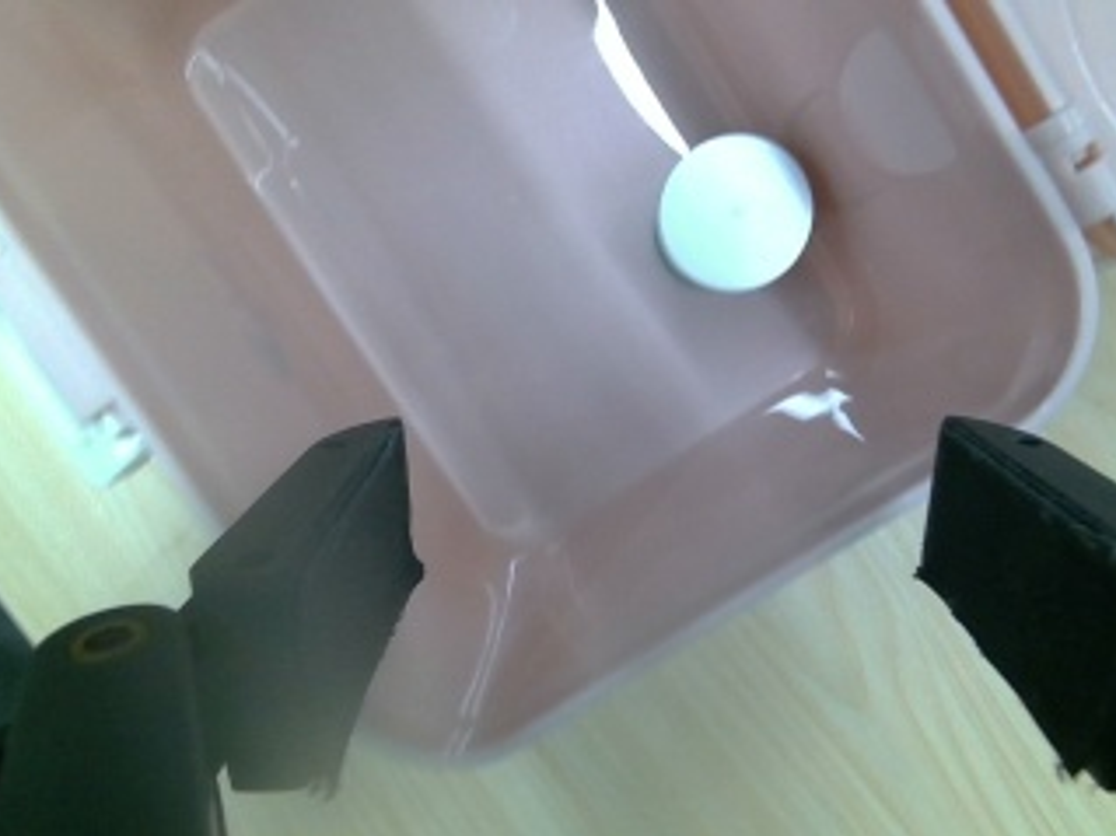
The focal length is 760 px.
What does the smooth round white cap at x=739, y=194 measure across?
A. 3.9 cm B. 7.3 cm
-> A
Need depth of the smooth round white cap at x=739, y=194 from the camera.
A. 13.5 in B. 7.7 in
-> B
